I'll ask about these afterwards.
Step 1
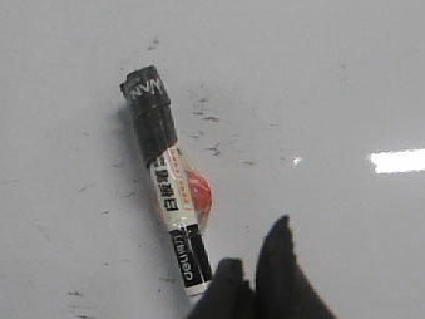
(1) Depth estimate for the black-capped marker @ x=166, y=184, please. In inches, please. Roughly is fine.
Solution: 12
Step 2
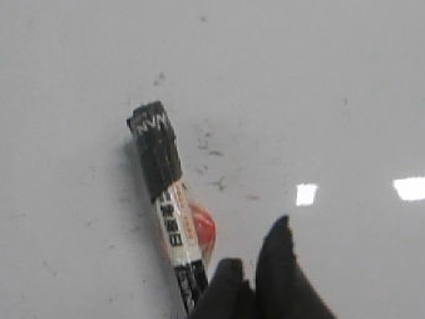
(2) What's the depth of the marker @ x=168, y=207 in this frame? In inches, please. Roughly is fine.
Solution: 12
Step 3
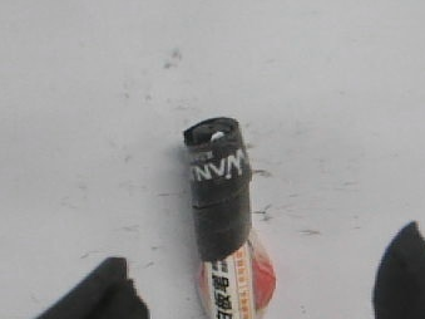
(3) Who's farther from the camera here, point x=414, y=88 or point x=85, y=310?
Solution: point x=414, y=88
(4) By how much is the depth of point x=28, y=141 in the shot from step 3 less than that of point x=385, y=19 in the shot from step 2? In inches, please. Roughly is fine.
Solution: 4
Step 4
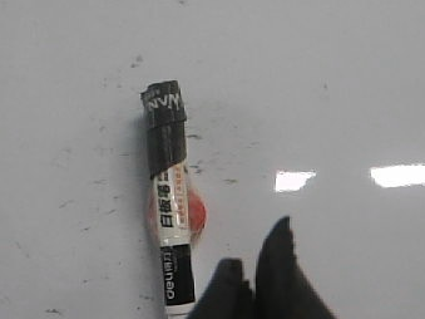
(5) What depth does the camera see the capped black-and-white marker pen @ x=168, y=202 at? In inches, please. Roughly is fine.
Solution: 12
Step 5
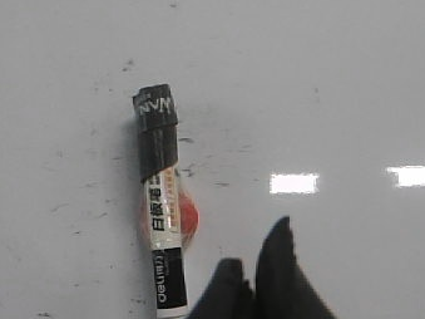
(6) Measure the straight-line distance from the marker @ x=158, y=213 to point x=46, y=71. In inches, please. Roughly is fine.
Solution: 4
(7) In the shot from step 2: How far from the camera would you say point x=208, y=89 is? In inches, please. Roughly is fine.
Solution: 13
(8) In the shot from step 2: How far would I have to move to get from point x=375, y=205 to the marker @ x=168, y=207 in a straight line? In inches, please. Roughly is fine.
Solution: 4
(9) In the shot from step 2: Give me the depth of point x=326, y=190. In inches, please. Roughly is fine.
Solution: 13
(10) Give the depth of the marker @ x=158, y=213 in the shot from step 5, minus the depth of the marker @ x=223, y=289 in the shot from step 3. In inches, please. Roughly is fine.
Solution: 3
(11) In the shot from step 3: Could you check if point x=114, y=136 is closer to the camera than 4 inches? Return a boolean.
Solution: False
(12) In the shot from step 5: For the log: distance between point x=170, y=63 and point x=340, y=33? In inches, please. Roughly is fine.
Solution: 4
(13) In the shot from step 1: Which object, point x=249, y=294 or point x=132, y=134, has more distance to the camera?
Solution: point x=132, y=134
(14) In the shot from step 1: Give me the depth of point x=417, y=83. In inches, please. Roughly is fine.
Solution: 13
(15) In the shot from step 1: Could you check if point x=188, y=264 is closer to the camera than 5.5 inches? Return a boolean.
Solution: False
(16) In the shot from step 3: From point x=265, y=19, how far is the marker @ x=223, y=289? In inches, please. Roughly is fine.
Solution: 4
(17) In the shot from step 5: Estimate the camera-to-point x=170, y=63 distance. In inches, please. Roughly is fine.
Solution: 13
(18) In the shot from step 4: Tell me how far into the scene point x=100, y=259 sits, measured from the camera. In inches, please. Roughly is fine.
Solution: 13
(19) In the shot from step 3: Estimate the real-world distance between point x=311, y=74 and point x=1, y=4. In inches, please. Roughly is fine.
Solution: 4
